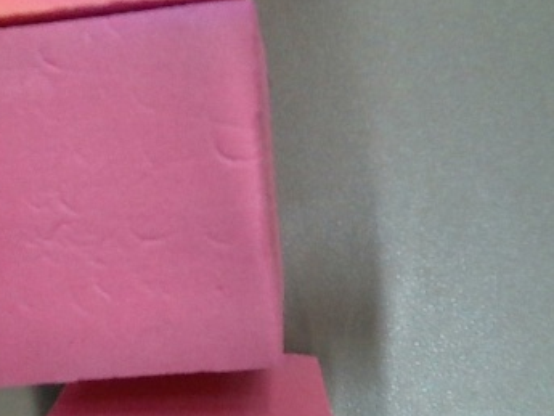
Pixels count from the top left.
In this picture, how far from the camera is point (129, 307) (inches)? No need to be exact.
4 inches.

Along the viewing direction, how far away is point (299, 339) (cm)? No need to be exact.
16 centimetres.

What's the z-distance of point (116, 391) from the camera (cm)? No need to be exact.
13 centimetres.

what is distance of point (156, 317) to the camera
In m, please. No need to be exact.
0.10 metres.

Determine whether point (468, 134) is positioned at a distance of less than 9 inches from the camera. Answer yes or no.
Yes.

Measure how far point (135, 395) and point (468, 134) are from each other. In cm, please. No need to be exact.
10 centimetres.

